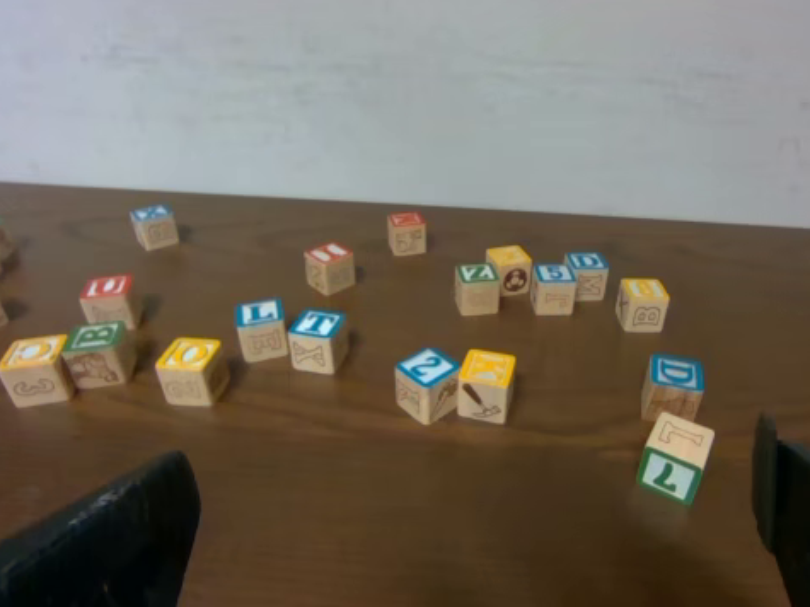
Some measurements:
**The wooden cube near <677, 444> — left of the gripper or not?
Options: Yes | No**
No

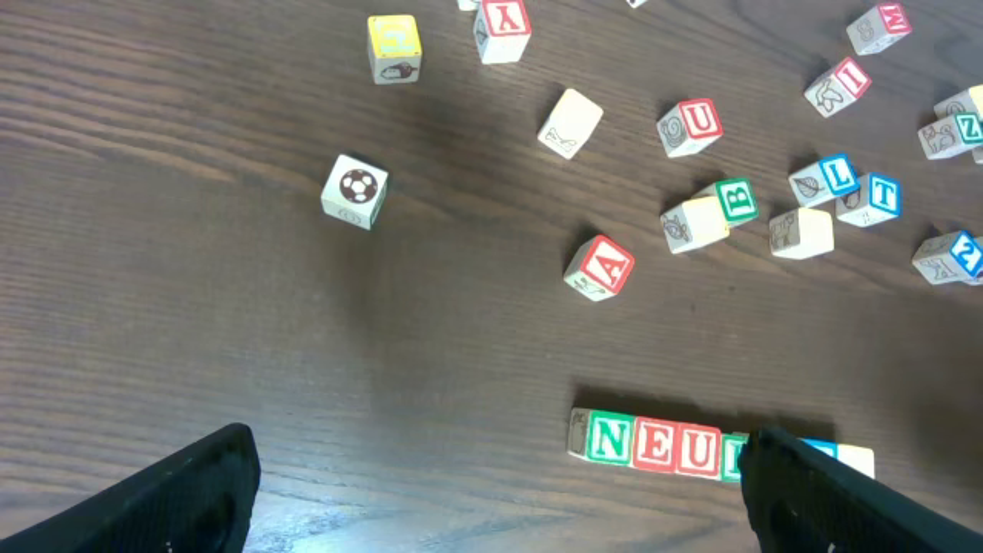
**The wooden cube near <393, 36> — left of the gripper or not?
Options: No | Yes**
Yes

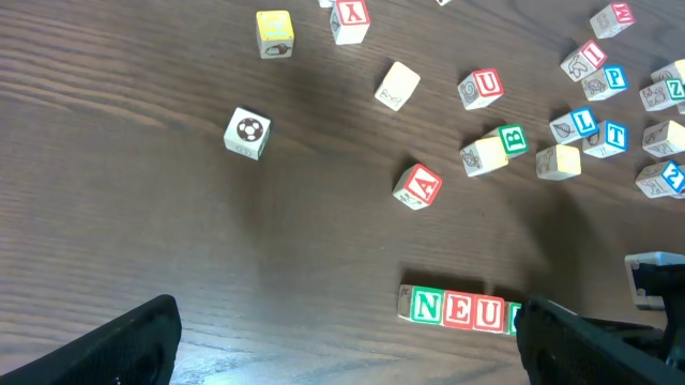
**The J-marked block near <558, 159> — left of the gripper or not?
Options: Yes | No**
No

